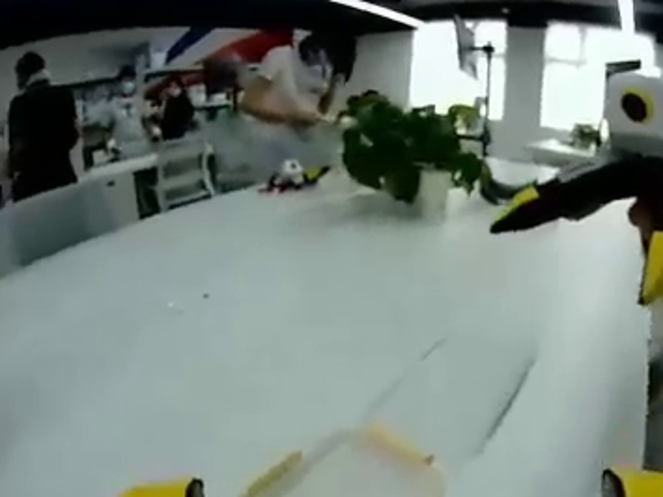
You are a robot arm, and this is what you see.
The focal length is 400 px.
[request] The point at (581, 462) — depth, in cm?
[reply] 25.1 centimetres
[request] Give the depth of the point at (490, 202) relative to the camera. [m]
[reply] 1.057 metres
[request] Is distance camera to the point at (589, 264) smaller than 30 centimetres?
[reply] no
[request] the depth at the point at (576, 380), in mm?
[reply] 353 millimetres
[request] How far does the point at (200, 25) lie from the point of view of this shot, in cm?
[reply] 462.5 centimetres
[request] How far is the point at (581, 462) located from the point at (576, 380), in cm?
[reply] 12.3 centimetres
